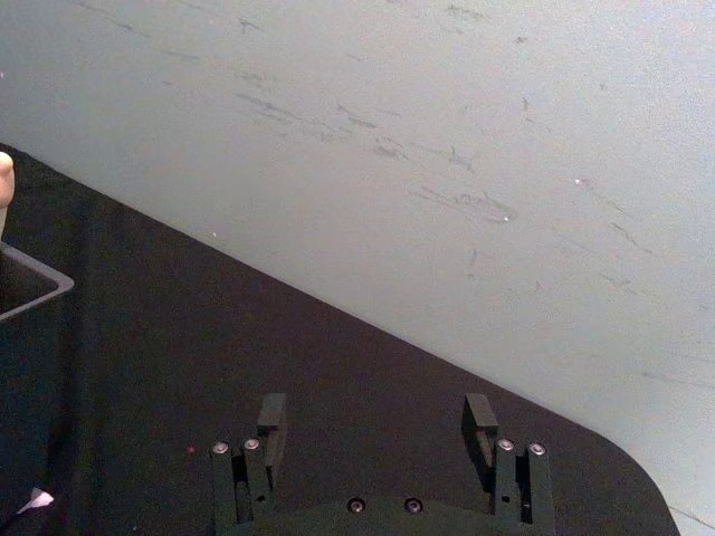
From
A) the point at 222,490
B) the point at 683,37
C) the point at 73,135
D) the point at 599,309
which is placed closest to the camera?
the point at 222,490

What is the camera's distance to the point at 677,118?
321 millimetres

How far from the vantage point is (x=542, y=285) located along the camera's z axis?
395mm

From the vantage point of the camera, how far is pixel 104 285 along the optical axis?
357 mm

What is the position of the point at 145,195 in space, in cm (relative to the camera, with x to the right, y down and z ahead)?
(-23.0, -8.0, 48.1)

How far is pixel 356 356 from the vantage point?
391mm

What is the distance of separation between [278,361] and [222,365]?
0.045 m

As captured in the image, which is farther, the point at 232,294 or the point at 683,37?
the point at 232,294

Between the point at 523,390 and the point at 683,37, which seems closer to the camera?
the point at 683,37

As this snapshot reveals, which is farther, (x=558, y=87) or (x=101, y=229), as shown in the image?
(x=101, y=229)

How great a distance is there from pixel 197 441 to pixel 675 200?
0.390 m

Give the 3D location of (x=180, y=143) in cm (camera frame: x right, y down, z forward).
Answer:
(-17.8, -12.7, 44.6)

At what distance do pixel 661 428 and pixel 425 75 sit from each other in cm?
39.0

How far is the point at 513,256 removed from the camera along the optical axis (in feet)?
1.290

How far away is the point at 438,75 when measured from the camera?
0.358m

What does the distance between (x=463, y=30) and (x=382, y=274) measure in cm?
22.1

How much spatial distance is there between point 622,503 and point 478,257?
0.231 meters

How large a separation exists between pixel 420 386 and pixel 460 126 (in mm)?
226

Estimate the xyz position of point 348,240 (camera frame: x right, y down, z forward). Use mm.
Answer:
(-7, -27, 434)

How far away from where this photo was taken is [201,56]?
408 millimetres

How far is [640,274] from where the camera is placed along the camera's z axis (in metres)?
0.367

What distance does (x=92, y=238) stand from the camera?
15.84 inches

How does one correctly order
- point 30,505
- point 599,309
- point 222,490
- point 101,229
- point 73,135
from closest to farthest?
point 222,490 < point 30,505 < point 599,309 < point 101,229 < point 73,135
